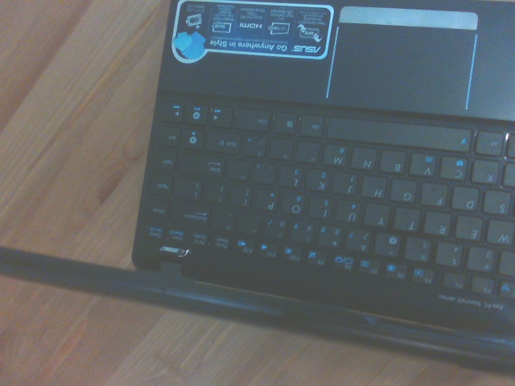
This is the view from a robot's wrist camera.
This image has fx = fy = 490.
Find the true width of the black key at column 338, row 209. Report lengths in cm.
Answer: 1.4 centimetres
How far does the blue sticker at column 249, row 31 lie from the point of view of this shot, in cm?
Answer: 34.4 centimetres
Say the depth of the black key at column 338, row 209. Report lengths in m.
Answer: 0.325 metres
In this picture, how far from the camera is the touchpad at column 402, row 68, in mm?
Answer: 322 millimetres
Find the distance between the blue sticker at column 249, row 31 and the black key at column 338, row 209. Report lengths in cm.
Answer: 14.0 centimetres
